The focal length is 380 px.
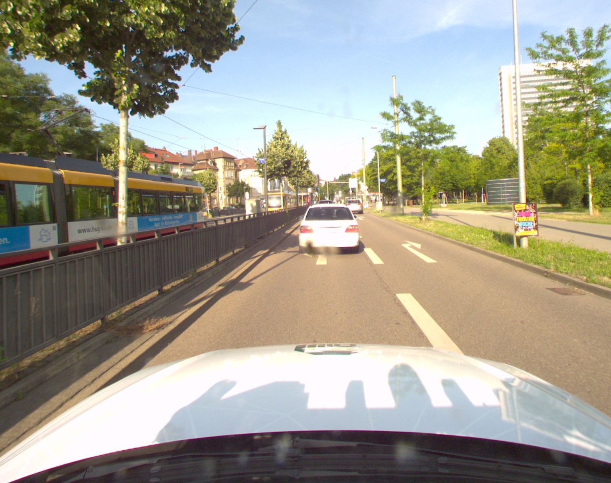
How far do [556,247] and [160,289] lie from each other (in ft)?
29.7

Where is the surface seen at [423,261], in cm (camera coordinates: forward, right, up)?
(949, 297, -47)

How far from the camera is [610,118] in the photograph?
15084mm

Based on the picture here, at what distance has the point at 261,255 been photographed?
1041cm

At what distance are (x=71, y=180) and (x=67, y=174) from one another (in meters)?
0.27

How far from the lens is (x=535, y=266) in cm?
773

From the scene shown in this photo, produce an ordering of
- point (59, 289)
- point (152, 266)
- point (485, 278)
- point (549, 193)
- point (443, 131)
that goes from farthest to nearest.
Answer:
point (549, 193) → point (443, 131) → point (485, 278) → point (152, 266) → point (59, 289)

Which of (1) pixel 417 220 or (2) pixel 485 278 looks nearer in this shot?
(2) pixel 485 278

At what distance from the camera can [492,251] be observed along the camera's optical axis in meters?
9.97

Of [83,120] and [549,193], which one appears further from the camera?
[549,193]

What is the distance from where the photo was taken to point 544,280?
6958 mm

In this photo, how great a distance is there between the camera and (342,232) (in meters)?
10.1

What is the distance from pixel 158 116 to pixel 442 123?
17406 millimetres

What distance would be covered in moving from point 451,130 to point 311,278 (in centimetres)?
1473

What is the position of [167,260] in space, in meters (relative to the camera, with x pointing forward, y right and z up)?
(5.99, -2.12, -0.26)

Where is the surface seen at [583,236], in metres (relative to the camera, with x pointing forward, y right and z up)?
(10.88, 8.23, 0.15)

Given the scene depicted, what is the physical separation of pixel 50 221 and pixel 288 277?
342 inches

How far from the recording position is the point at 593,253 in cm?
817

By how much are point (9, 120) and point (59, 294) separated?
33.3 m

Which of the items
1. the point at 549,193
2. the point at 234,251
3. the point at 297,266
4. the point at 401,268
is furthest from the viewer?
the point at 549,193

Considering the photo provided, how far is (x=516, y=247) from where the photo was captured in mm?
9669

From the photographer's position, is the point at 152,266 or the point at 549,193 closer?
the point at 152,266

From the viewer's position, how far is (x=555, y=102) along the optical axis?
1709cm
